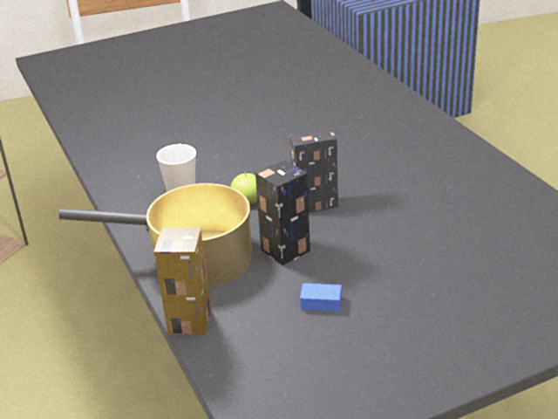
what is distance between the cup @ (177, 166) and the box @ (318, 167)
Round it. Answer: About 1 foot.
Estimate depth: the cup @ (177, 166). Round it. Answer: About 6 feet.
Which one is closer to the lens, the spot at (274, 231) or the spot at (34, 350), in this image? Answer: The spot at (274, 231).
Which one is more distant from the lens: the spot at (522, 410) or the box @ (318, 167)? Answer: The spot at (522, 410).
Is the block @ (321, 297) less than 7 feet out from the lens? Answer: Yes.
